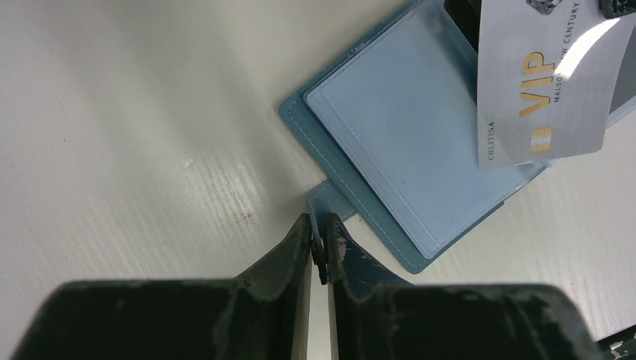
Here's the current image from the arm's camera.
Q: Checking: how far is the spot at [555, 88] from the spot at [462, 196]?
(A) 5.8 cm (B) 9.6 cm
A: A
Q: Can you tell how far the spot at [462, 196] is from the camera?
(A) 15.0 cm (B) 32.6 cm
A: A
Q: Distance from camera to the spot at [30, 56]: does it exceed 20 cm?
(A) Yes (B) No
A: B
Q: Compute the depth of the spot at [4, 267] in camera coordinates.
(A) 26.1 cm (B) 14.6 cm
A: B
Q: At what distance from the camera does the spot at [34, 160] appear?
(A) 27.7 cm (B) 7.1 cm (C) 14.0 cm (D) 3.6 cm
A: C
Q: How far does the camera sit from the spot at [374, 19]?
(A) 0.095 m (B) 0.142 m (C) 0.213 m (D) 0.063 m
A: B
